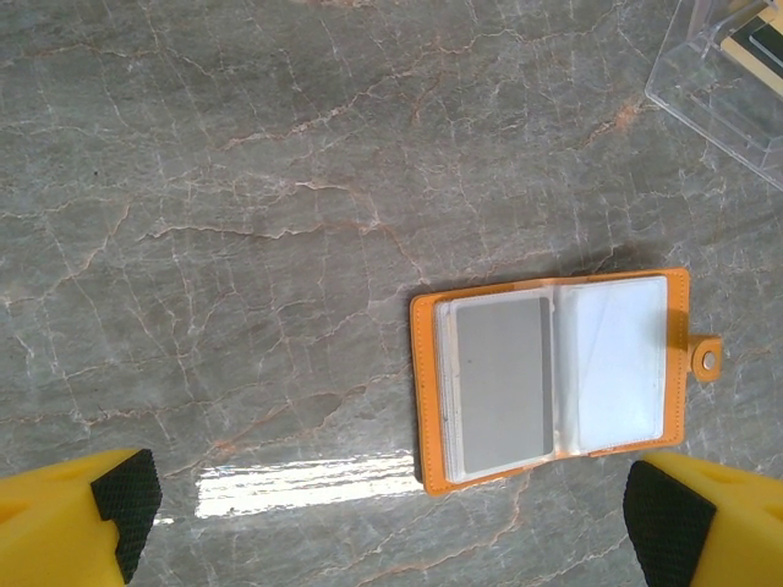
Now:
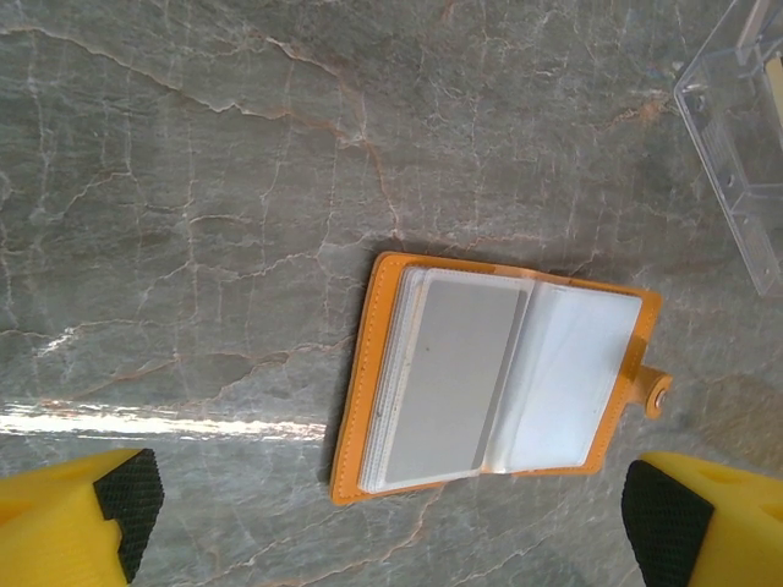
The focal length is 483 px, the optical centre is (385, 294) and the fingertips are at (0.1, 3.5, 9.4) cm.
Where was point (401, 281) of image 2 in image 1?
[434, 315]
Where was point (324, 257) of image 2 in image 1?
[373, 311]
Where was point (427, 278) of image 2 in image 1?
[453, 307]
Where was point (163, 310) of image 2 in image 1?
[273, 372]
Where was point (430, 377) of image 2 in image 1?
[480, 382]
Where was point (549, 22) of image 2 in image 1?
[501, 90]
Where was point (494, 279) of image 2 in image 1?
[513, 294]
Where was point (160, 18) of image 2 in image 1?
[232, 197]
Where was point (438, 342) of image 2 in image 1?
[478, 354]
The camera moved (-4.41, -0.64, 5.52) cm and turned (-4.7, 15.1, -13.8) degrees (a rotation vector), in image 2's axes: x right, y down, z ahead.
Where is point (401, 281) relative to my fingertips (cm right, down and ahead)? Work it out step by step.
Same point in image 1: (434, 315)
Lens distortion: small
Corrected for the turn = (434, 315) rotated by (4.7, -15.1, 13.8) degrees = (305, 271)
Parallax in x = 305 - 401 = -96 px
Pixels from centre = 305 - 385 = -80 px
Depth = (focal length * move right - pixels from centre * move ahead) / parallax = (483 * (-4.41) - (-80) * 5.52) / (-96) = (-2130.03 - (-441.6)) / (-96) = -1688.43 / (-96) = 17.6 cm
Right of the camera = (x - centre x) * depth / focal length = (401 - 385) * 17.6 / 483 = 0.6 cm
Down from the camera = (y - centre y) * depth / focal length = (281 - 294) * 17.6 / 483 = -0.5 cm
From the fingertips = (right, down, depth) - fingertips = (0.6, -0.5, 17.6) - (0.1, 3.5, 9.4) = (0.5, -4.0, 8.2) cm
Between the fingers? no
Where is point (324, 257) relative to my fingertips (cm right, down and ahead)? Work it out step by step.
Same point in image 1: (373, 311)
Lens distortion: small
Corrected for the turn = (373, 311) rotated by (4.7, -15.1, 13.8) degrees = (244, 252)
Parallax in x = 244 - 324 = -80 px
Pixels from centre = 244 - 385 = -141 px
Depth = (focal length * move right - pixels from centre * move ahead) / parallax = (483 * (-4.41) - (-141) * 5.52) / (-80) = (-2130.03 - (-778.32)) / (-80) = -1351.71 / (-80) = 16.9 cm
Right of the camera = (x - centre x) * depth / focal length = (324 - 385) * 16.9 / 483 = -2.1 cm
Down from the camera = (y - centre y) * depth / focal length = (257 - 294) * 16.9 / 483 = -1.3 cm
From the fingertips = (right, down, depth) - fingertips = (-2.1, -1.3, 16.9) - (0.1, 3.5, 9.4) = (-2.2, -4.8, 7.5) cm
Between the fingers? no
